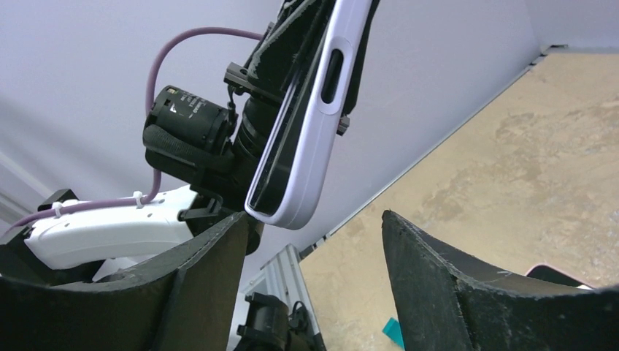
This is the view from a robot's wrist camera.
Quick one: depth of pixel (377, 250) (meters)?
approx. 0.58 meters
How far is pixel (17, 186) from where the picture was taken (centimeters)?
approx. 61 centimeters
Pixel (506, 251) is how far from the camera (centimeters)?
approx. 43 centimeters
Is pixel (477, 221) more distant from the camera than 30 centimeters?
yes
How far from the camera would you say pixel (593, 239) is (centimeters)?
approx. 37 centimeters
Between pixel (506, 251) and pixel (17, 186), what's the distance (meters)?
approx. 0.87 meters
